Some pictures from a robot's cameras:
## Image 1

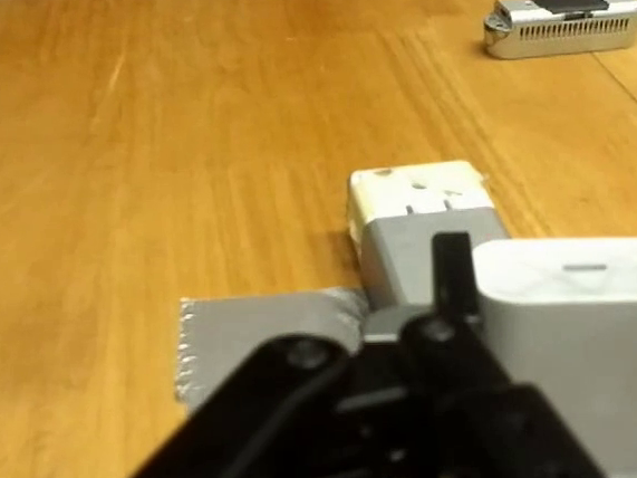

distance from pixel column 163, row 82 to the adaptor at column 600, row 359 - 0.291 m.
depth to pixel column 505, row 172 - 0.329 m.
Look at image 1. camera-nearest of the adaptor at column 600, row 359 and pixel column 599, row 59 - The adaptor at column 600, row 359.
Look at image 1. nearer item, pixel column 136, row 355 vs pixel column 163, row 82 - Pixel column 136, row 355.
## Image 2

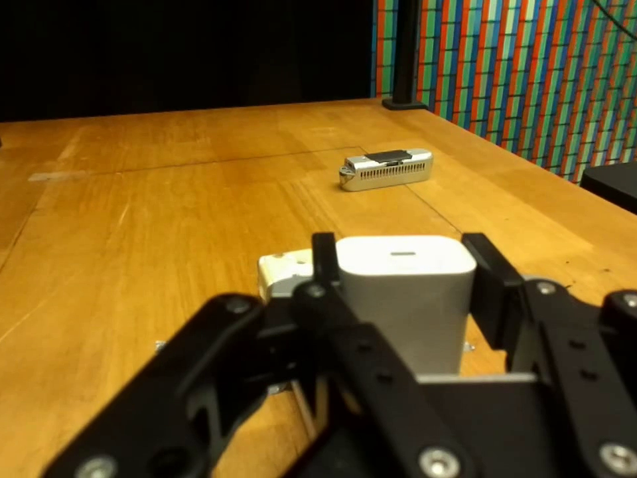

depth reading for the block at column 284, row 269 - 0.257 m.
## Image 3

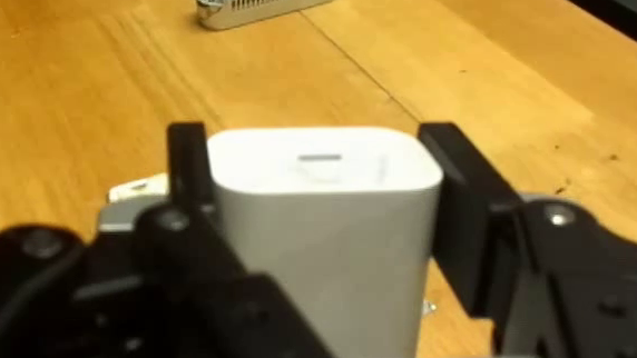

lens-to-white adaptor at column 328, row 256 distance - 0.157 m.
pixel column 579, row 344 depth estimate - 0.095 m.
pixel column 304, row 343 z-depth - 0.092 m.
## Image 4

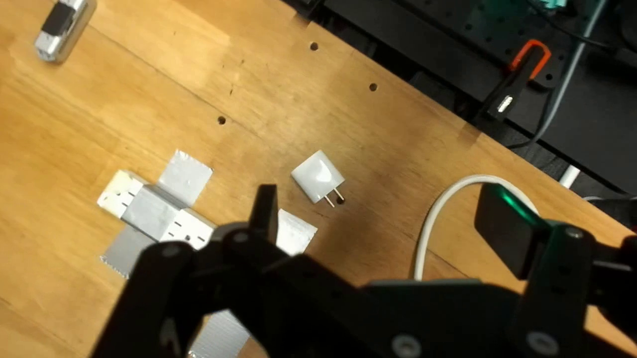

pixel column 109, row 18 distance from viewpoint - 0.414 m.
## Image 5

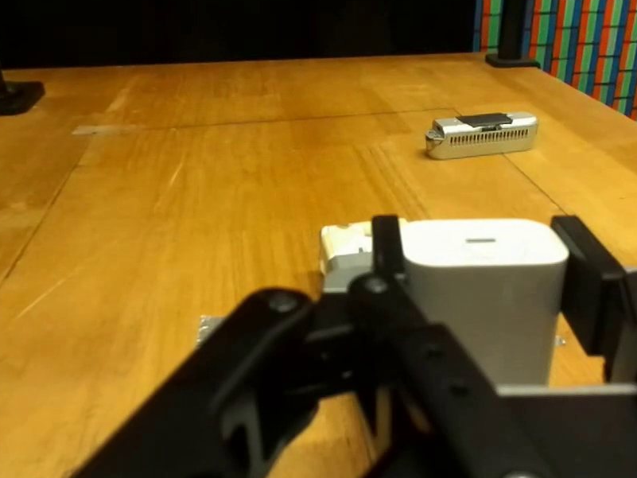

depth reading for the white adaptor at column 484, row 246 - 0.148 m.
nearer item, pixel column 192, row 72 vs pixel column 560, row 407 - Pixel column 560, row 407.
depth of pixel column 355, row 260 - 0.255 m.
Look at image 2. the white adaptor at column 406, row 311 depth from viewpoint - 0.151 m.
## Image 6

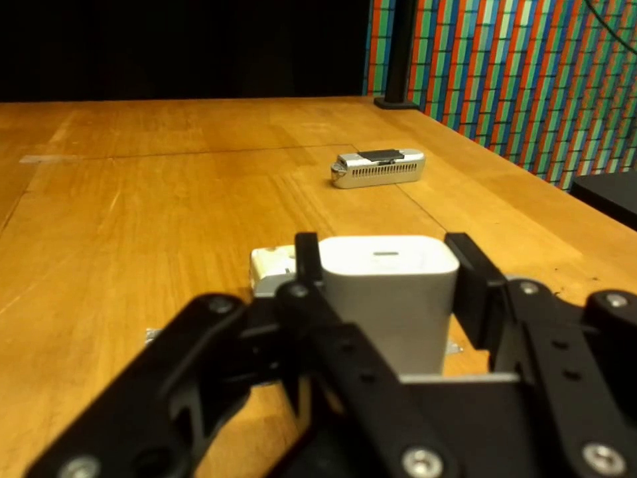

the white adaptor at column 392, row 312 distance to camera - 0.151 m.
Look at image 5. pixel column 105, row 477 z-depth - 0.081 m.
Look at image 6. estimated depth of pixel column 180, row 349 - 0.100 m.
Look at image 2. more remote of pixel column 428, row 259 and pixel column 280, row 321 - Pixel column 428, row 259.
